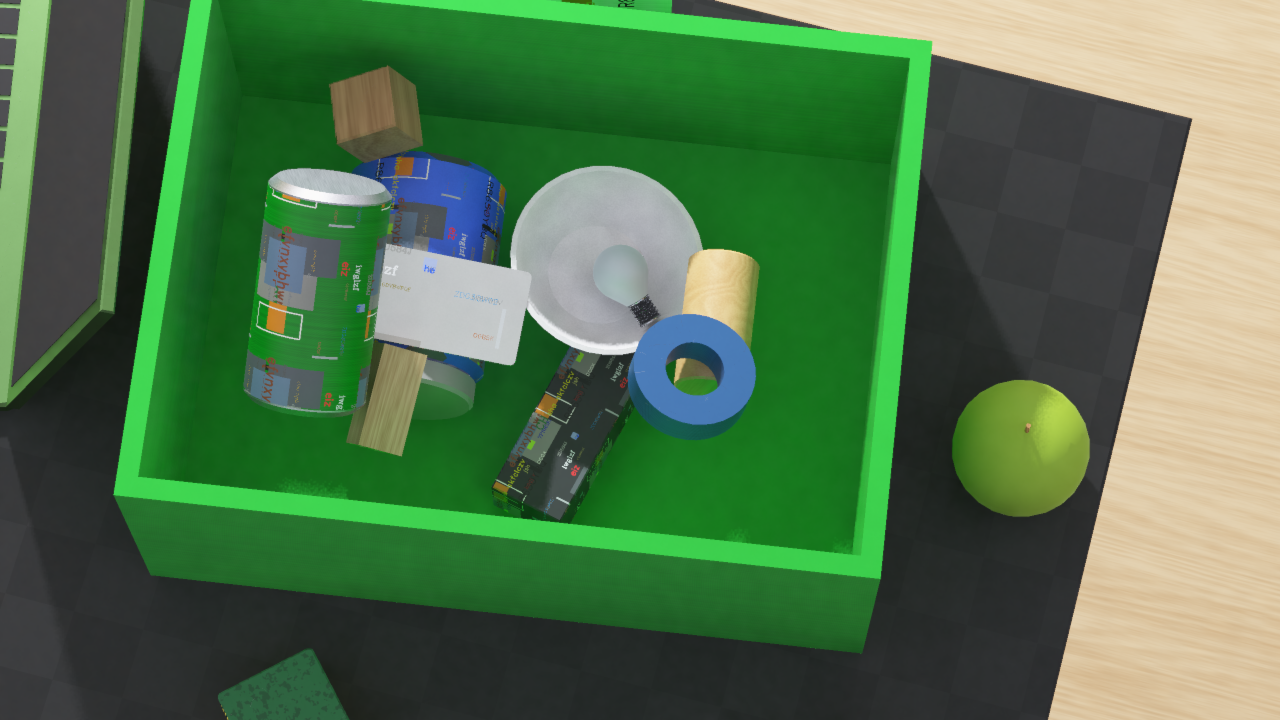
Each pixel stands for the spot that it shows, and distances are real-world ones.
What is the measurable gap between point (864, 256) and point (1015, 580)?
20.7 centimetres

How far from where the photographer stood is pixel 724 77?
2219 mm

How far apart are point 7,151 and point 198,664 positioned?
0.32 meters

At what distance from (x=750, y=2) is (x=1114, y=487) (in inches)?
20.00

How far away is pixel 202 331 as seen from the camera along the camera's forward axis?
227.2cm

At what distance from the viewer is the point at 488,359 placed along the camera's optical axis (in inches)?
86.41

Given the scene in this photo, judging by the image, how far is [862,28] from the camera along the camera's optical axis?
3340 millimetres

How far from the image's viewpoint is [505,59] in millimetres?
2231

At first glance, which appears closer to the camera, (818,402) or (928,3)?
(818,402)

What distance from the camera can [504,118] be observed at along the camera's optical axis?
2.32 meters

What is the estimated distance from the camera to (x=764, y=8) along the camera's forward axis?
3.35 metres

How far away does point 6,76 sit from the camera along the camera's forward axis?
2325mm

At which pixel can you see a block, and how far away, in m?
(388, 399), 2.171 m

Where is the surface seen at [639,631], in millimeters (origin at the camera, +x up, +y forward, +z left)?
(-151, 2242, 0)

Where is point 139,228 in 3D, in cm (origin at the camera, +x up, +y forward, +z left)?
(7.6, 231.1, 28.8)

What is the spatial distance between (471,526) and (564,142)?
324mm

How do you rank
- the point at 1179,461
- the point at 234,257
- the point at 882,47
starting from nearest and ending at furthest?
the point at 882,47 < the point at 234,257 < the point at 1179,461

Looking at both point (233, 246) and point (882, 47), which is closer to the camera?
point (882, 47)
